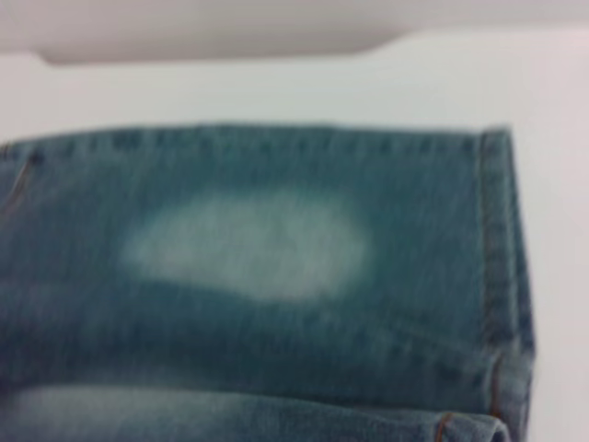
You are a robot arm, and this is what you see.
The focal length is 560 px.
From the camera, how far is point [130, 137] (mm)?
465
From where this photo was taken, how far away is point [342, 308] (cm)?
33.2
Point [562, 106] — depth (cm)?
39.0
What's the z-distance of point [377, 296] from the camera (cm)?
33.2
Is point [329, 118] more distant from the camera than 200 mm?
Yes.
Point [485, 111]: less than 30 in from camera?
Yes.
